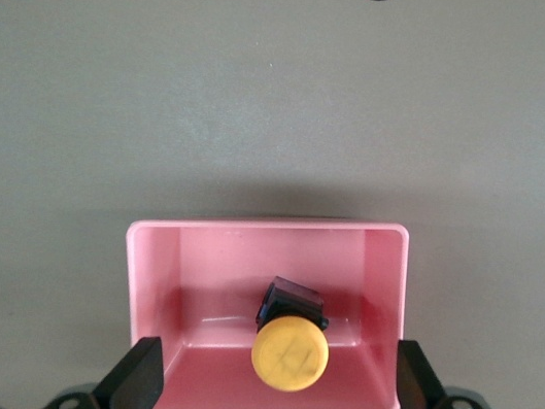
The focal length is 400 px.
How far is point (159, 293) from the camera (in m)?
0.235
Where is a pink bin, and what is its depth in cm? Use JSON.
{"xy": [200, 274], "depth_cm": 27.6}
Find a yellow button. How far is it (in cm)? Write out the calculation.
Pixel: (290, 349)
Opposite edges: (251, 353), (328, 353)
Size in pixels = 328 - 251 = 77 px
Physical size ≈ 3.9 cm
Distance = focal length * physical size / size in pixels = 400 * 3.9 / 77 = 20.3 cm
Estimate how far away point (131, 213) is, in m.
0.269
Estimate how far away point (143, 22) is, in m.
0.257
